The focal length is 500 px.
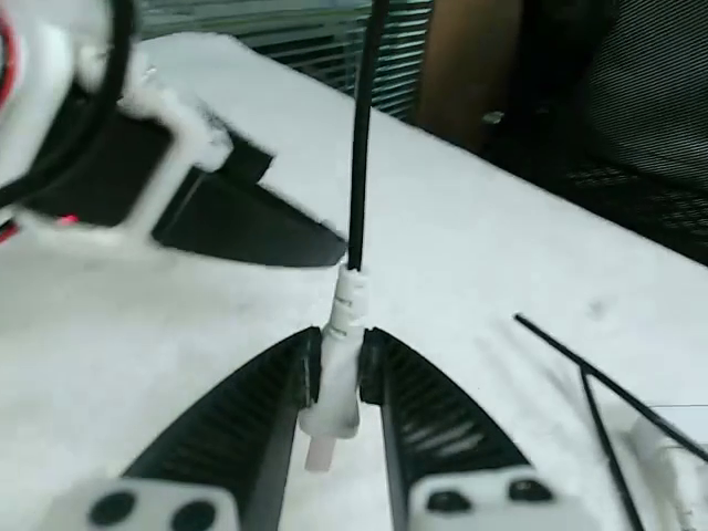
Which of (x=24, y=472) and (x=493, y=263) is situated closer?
(x=24, y=472)

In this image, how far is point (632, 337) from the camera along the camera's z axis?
0.325 metres

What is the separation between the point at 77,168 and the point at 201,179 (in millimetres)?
30

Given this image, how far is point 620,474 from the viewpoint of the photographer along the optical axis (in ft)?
0.802

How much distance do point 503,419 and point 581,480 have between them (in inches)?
1.73

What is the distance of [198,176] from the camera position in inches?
5.39

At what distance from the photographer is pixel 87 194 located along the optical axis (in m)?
0.129

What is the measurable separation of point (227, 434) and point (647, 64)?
636mm

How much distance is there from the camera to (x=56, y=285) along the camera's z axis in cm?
30.6

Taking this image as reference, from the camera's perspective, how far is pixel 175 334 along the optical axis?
288 millimetres

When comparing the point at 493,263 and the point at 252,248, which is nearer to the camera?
the point at 252,248

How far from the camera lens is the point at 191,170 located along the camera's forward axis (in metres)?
0.136

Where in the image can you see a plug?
(329,425)

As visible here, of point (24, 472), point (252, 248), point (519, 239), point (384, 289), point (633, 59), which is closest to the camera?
point (252, 248)

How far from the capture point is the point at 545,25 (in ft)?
2.038

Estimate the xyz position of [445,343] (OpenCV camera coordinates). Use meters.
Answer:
(0.058, 0.051, 0.303)

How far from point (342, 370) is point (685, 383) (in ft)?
0.878

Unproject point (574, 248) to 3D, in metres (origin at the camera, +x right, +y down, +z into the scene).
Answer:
(0.176, -0.008, 0.392)
